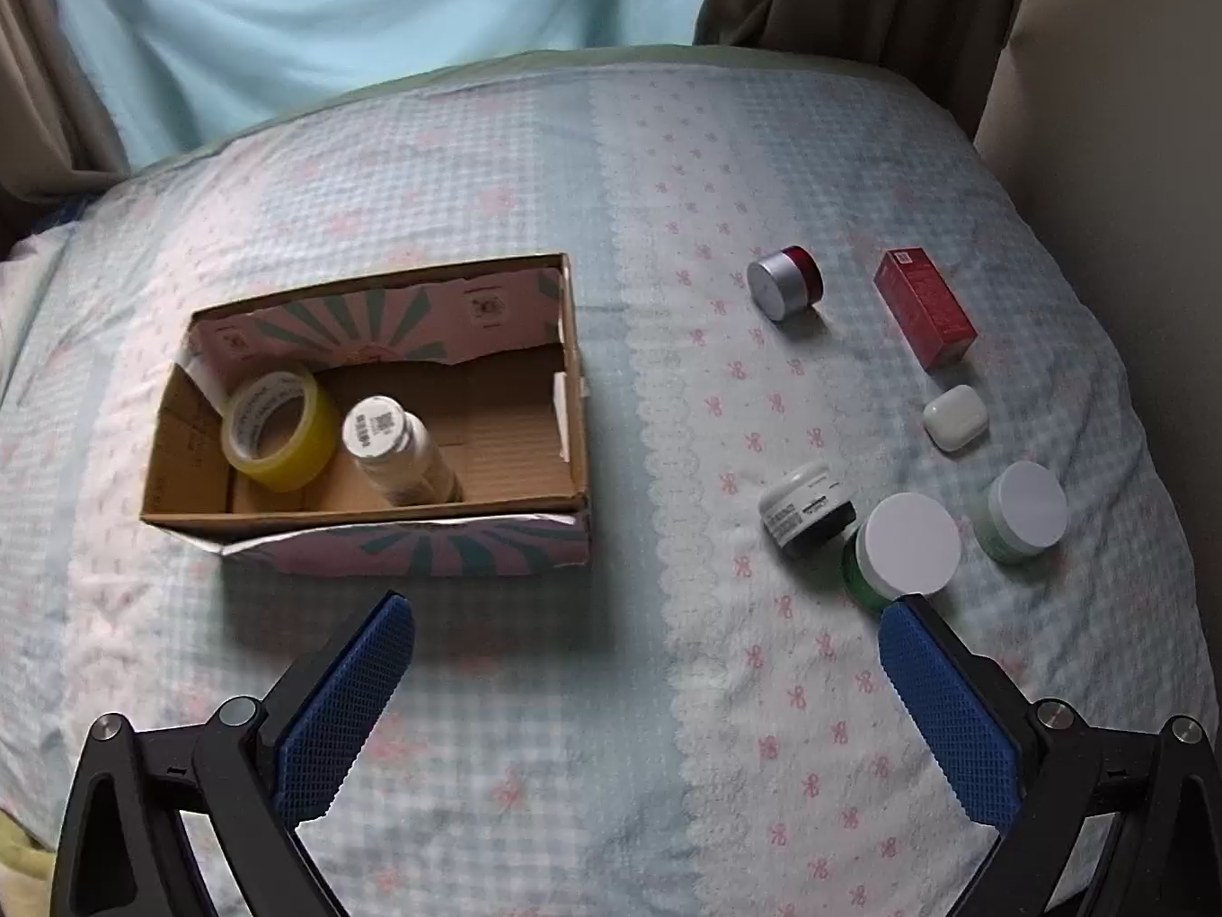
If the frame stays fixed, which way must the picture move to put the red carton seen at x=925, y=307 in the centre, right or left?
left
Could the gripper sweep through the whole left half of the photo and hit the small black-and-white jar seen at x=807, y=510?
no
If the two vertical halves of the frame changed places, would the small black-and-white jar seen at x=807, y=510 be found to the right of the centre line?
no
